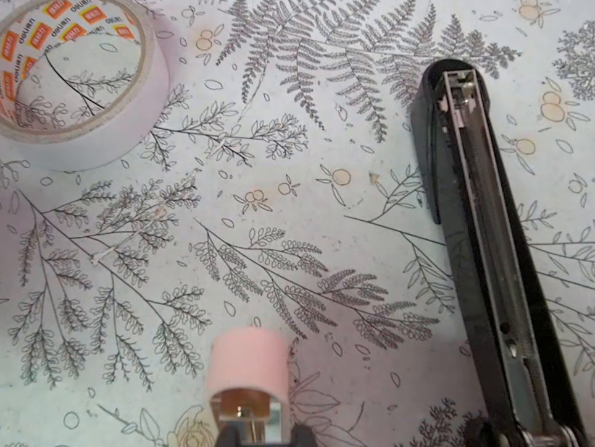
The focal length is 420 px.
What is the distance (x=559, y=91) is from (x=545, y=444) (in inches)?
6.20

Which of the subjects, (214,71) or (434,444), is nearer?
(434,444)

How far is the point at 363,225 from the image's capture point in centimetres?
19.2

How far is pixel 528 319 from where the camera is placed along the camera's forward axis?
152 millimetres

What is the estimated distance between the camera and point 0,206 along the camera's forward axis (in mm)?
194

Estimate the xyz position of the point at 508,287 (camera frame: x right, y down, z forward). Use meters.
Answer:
(0.075, 0.021, 0.156)

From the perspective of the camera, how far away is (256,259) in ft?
0.612

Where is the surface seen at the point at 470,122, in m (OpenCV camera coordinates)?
(0.070, -0.039, 0.175)

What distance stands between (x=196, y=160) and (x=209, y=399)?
0.412 ft

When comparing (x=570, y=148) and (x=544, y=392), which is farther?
(x=570, y=148)

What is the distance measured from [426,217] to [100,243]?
5.94 inches

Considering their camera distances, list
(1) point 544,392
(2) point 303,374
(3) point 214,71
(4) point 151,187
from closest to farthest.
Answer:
(1) point 544,392, (2) point 303,374, (4) point 151,187, (3) point 214,71

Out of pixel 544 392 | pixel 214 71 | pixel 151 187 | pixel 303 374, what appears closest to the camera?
pixel 544 392

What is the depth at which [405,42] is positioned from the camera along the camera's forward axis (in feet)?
0.745

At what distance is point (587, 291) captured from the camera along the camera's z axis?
18.3 centimetres

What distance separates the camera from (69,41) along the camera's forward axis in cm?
22.8

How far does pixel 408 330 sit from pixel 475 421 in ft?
0.123

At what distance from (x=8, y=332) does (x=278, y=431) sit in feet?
0.456

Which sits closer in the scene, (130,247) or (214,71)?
(130,247)

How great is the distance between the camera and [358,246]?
7.42 inches

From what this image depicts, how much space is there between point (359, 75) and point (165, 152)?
4.23 inches

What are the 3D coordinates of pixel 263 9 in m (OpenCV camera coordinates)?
(-0.021, -0.115, 0.236)

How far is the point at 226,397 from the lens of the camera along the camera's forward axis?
0.102 meters
